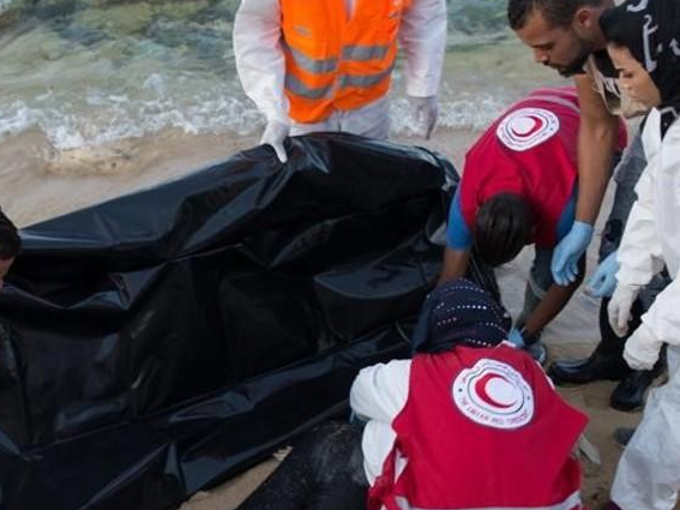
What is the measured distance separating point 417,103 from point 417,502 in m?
2.01

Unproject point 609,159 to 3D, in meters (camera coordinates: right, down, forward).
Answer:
(0.84, -0.30, 2.96)

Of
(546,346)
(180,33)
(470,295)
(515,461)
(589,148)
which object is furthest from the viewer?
(180,33)

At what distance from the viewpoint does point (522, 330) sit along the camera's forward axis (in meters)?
3.44

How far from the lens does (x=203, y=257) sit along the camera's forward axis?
2833 millimetres

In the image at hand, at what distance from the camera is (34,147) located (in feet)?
17.6

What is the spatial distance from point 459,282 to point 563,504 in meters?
0.69

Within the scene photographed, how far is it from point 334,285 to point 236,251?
0.38 m

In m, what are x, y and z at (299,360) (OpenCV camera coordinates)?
(-0.14, 0.36, 3.07)

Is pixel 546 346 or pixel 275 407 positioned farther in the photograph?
pixel 546 346

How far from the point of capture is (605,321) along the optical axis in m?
3.31

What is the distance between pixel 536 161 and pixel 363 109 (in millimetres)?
897

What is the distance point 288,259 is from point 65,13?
5.27 metres

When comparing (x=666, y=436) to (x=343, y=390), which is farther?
(x=343, y=390)

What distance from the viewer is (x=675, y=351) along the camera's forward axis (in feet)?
8.78

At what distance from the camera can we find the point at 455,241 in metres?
3.05

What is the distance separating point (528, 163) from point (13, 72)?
15.3 feet

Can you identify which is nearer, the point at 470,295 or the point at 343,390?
the point at 470,295

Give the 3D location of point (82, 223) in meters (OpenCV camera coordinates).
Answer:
(-0.77, -0.09, 2.70)

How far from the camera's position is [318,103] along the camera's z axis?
3.49 m

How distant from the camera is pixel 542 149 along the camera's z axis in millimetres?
2985

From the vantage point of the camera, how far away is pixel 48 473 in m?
2.61

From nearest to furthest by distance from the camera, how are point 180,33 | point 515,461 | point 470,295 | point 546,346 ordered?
point 515,461 → point 470,295 → point 546,346 → point 180,33
